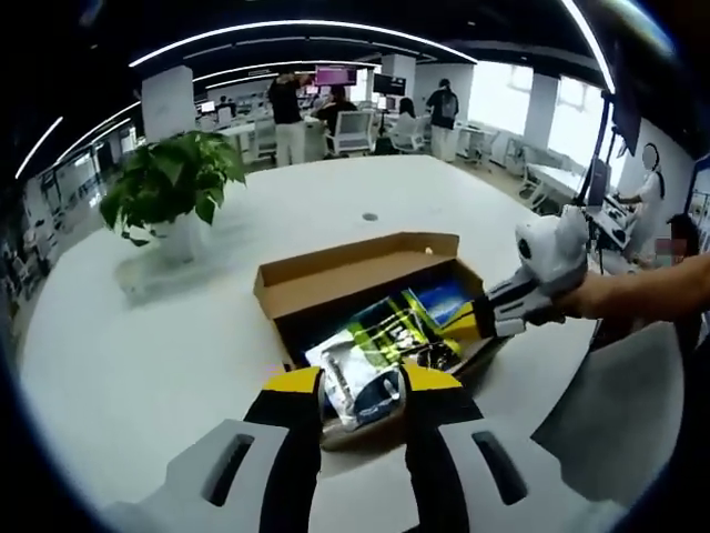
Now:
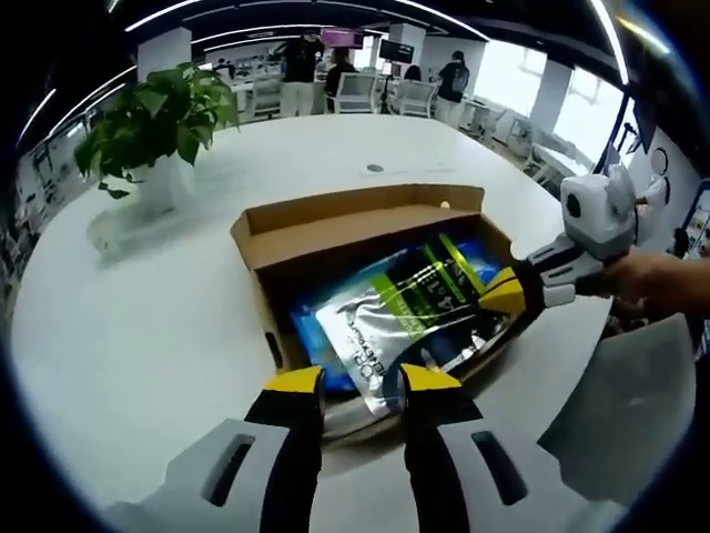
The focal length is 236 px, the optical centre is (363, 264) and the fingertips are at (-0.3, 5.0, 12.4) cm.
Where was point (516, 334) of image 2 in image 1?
[485, 357]
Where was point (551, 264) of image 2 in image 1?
[506, 299]
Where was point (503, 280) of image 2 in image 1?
[460, 315]
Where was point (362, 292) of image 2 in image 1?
[356, 331]
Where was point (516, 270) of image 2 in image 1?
[474, 305]
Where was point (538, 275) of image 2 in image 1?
[492, 310]
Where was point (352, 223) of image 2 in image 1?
[349, 274]
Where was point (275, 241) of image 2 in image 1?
[286, 292]
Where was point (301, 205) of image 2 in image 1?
[306, 260]
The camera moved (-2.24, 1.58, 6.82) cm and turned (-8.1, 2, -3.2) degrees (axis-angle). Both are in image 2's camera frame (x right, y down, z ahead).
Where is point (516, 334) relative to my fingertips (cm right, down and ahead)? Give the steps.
Match in image 1: (485, 357)
Lens distortion: too large to triangulate
Depth by eye ≈ 19.3 cm
Right of the camera ≈ 15.4 cm
Down from the camera ≈ 7.1 cm
From the fingertips = (right, down, depth) − fingertips = (15.4, 7.1, 19.3) − (-0.3, 5.0, 12.4) = (15.7, 2.1, 6.9) cm
Would closing now pinch that exact spot? no
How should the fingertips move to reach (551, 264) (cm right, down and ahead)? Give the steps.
Match in image 1: (506, 299)
Lens distortion: too large to triangulate
Depth by eye ≈ 17.8 cm
Right of the camera ≈ 18.7 cm
Down from the camera ≈ 0.0 cm
From the fingertips = (right, down, depth) − fingertips = (18.7, 0.0, 17.8) − (-0.3, 5.0, 12.4) = (19.0, -5.0, 5.4) cm
Would closing now pinch that exact spot? no
